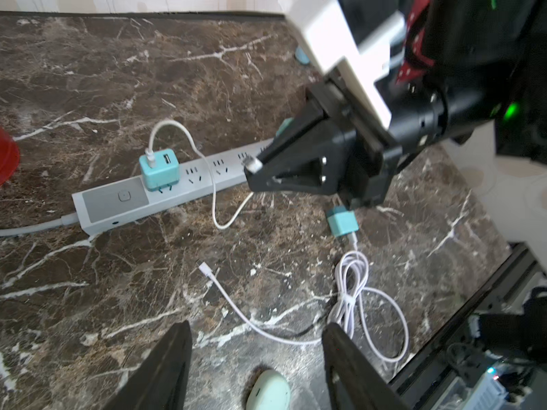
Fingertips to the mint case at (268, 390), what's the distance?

Looks like 228 mm.

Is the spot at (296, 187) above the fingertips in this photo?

Yes.

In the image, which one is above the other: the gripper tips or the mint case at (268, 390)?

In the image, the gripper tips are above the mint case at (268, 390).

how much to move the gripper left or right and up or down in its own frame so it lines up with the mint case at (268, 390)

It's 16 mm to the right and 212 mm down.

